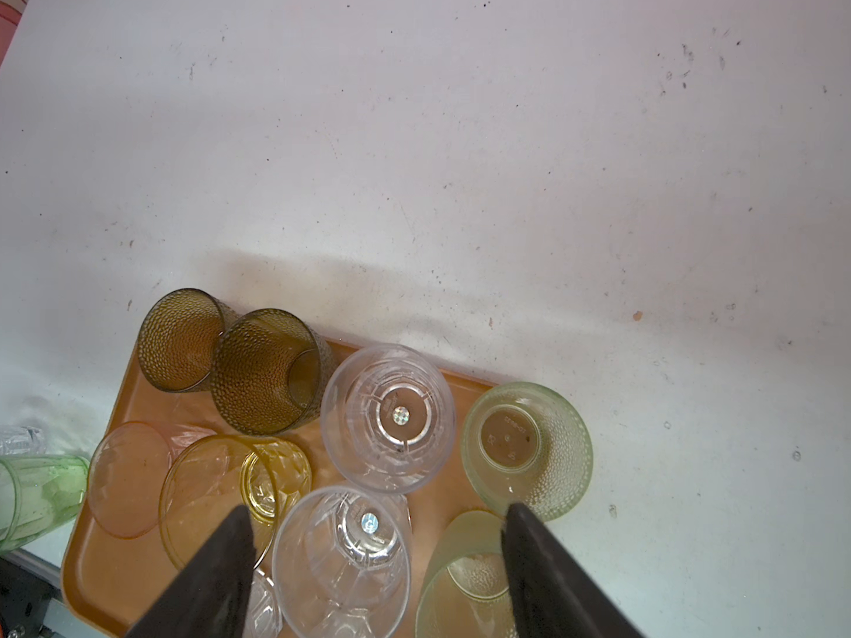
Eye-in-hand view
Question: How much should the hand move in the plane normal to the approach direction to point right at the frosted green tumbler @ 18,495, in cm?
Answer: left: 27.2 cm, down: 17.4 cm

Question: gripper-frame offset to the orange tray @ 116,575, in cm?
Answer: left: 22.3 cm, down: 27.1 cm, forward: 15.0 cm

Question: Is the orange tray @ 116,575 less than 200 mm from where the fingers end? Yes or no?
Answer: no

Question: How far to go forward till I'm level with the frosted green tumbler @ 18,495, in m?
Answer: 0.151 m

